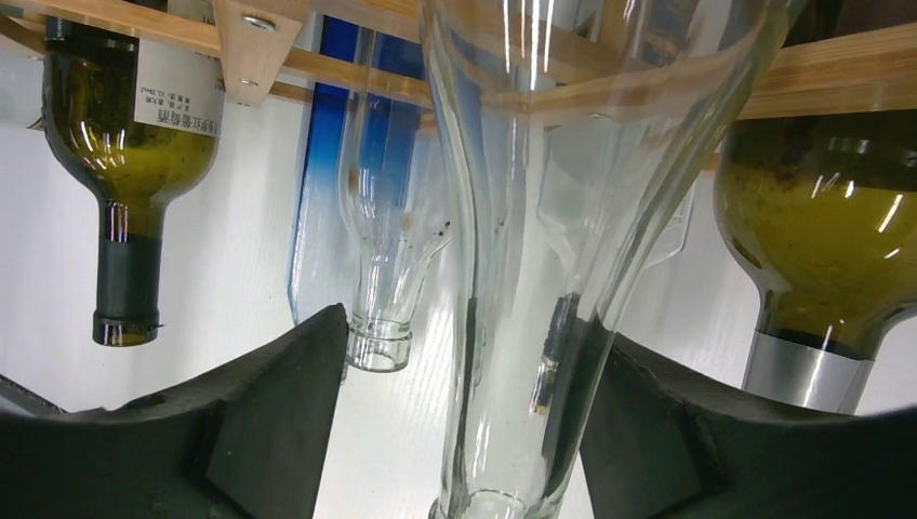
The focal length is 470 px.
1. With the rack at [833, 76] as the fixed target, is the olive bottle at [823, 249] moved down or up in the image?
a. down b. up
b
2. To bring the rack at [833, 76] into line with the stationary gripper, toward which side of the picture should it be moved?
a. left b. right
a
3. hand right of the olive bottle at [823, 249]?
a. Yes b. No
b
